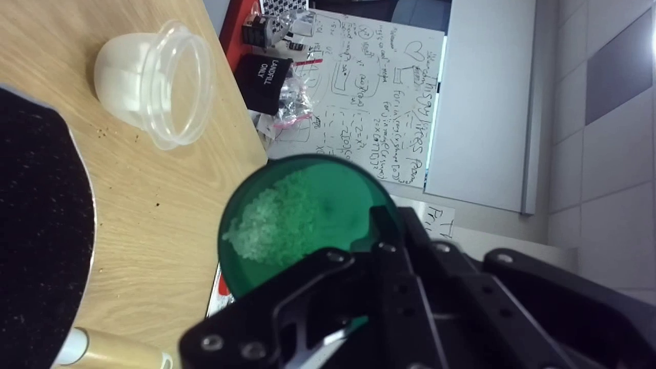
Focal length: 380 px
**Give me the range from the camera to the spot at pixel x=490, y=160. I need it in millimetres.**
4241 mm.

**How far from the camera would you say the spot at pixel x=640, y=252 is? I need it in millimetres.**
2816 mm.

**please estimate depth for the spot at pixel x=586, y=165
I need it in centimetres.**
359 cm.

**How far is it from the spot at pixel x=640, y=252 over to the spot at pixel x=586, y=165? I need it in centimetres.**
104 cm.

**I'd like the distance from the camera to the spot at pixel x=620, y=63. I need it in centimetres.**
330 cm.

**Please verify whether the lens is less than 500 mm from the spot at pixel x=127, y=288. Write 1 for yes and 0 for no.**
1

